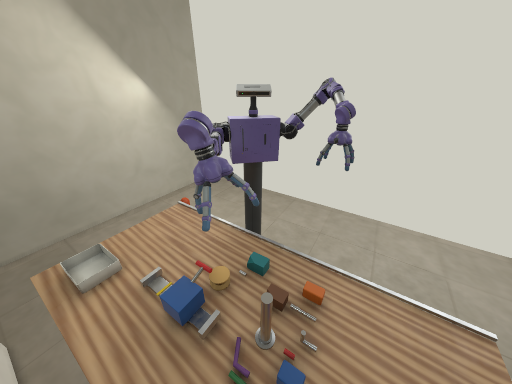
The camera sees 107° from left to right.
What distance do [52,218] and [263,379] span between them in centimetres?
281.5

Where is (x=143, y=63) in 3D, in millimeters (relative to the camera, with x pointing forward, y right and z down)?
(2513, -1486, -1697)

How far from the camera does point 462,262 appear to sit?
1982mm

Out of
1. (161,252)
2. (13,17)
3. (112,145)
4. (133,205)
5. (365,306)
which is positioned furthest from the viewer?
(133,205)

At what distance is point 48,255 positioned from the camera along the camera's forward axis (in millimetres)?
2051

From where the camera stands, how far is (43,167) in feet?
6.518

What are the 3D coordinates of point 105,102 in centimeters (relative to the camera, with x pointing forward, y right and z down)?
(228.2, -180.5, -107.3)

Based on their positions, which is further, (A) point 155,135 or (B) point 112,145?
(A) point 155,135

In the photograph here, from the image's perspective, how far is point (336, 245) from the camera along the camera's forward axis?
2.200 m

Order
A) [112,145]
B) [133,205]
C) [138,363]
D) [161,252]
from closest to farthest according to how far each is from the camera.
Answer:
[138,363] < [161,252] < [112,145] < [133,205]

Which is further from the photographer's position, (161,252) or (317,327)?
(161,252)

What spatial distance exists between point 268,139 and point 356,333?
111.3cm

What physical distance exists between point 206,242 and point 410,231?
263.3cm

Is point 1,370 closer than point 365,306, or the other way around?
point 365,306

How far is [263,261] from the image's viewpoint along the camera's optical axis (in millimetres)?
887

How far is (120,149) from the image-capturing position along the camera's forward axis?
2539 millimetres

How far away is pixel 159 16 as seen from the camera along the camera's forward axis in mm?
2532

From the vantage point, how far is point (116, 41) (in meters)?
2.226

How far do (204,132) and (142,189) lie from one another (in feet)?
9.440

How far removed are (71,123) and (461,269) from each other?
435.2 centimetres

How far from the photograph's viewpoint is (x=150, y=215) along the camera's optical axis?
2731 millimetres

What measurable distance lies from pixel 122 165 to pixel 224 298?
261.6cm

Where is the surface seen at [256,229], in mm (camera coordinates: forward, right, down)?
(1701, 4, 335)
